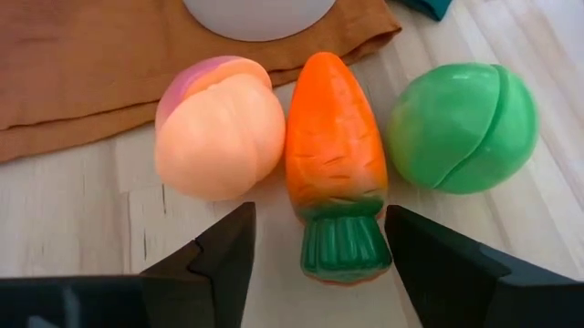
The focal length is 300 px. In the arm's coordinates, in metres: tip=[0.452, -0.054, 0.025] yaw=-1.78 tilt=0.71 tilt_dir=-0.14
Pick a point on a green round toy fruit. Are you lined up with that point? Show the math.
Green round toy fruit: at (461, 136)
Spot straight below the gripper: (318, 216)
Error right in the image: about 0.046 m
Error up in the image: about 0.022 m
Image right, in the arm's axes = (cos(yaw), sin(yaw)) = (cos(-1.78), sin(-1.78)) = (-0.208, -0.978)
Image up, in the arm's axes = (-sin(yaw), cos(yaw)) = (0.978, -0.208)
Move = error right * image right + error up * image up = 0.046 * (-0.208, -0.978) + 0.022 * (0.978, -0.208) = (0.012, -0.050) m
Goal = tip + move = (0.452, -0.054) + (0.012, -0.050) = (0.464, -0.104) m
Length of the move = sqrt(0.012^2 + (-0.050)^2) = 0.051 m
Lined up (within 0.02 m)? 0.051 >= 0.02, so no
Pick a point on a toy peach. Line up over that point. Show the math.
Toy peach: at (220, 113)
Spot straight below the gripper: (318, 216)
Error right in the image: about -0.032 m
Error up in the image: about 0.029 m
Image right, in the arm's axes = (cos(yaw), sin(yaw)) = (cos(-1.78), sin(-1.78)) = (-0.208, -0.978)
Image up, in the arm's axes = (-sin(yaw), cos(yaw)) = (0.978, -0.208)
Move = error right * image right + error up * image up = -0.032 * (-0.208, -0.978) + 0.029 * (0.978, -0.208) = (0.035, 0.025) m
Goal = tip + move = (0.452, -0.054) + (0.035, 0.025) = (0.487, -0.029) m
Length of the move = sqrt(0.035^2 + 0.025^2) = 0.043 m
Lined up to begin with (within 0.02 m)? 0.043 >= 0.02, so no
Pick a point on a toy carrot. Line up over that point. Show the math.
Toy carrot: at (335, 158)
Spot straight below the gripper: (318, 216)
Error right in the image: about 0.006 m
Error up in the image: about 0.017 m
Image right, in the arm's axes = (cos(yaw), sin(yaw)) = (cos(-1.78), sin(-1.78)) = (-0.208, -0.978)
Image up, in the arm's axes = (-sin(yaw), cos(yaw)) = (0.978, -0.208)
Move = error right * image right + error up * image up = 0.006 * (-0.208, -0.978) + 0.017 * (0.978, -0.208) = (0.015, -0.009) m
Goal = tip + move = (0.452, -0.054) + (0.015, -0.009) = (0.467, -0.063) m
Length of the move = sqrt(0.015^2 + (-0.009)^2) = 0.017 m
Lined up to begin with (within 0.02 m)? 0.017 < 0.02, so yes
